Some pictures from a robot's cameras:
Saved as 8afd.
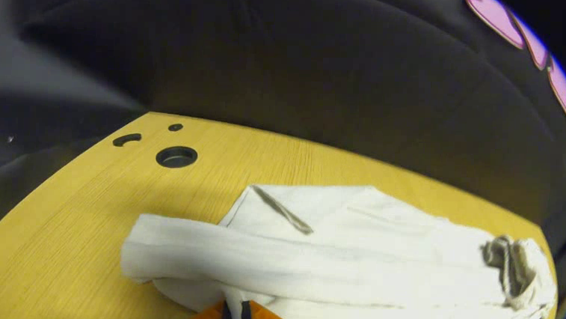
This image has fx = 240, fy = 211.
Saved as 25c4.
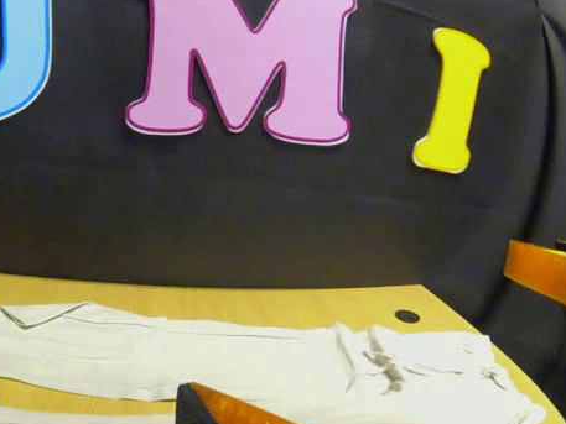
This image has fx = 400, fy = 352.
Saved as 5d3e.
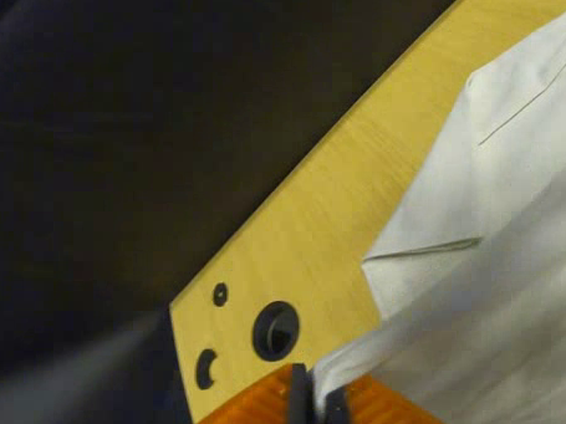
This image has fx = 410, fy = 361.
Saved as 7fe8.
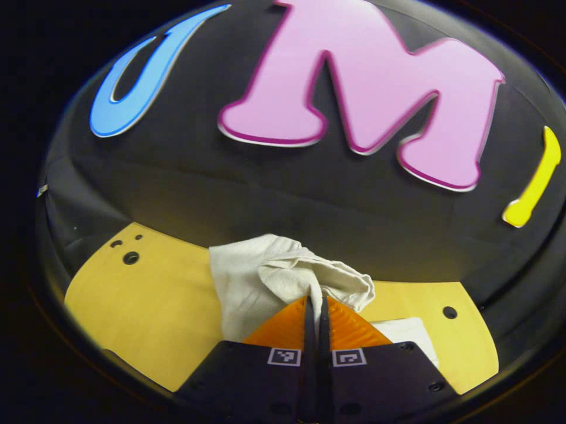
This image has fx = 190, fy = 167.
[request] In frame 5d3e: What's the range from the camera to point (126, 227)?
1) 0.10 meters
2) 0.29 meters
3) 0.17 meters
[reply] 2
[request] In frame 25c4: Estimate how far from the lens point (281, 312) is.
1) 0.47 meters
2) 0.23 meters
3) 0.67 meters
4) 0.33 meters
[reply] 3
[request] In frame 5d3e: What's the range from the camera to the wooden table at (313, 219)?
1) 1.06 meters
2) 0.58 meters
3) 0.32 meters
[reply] 3
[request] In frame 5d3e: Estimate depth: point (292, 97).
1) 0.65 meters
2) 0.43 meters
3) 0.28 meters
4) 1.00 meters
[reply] 3
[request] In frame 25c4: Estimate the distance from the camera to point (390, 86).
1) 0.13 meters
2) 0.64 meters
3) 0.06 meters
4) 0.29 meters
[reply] 2
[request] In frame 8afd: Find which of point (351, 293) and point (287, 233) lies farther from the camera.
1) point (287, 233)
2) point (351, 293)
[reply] 1
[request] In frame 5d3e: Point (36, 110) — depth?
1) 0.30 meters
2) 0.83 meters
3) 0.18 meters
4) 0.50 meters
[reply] 3
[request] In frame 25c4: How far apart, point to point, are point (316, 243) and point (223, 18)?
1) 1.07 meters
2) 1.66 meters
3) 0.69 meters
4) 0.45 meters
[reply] 4
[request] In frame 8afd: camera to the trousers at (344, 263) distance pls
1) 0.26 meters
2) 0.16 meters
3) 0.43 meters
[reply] 2
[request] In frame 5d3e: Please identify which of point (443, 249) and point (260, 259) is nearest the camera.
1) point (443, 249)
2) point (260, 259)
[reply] 1
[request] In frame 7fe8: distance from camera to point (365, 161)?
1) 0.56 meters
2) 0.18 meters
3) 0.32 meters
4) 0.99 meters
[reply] 2
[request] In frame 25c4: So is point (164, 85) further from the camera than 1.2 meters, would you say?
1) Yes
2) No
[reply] 2
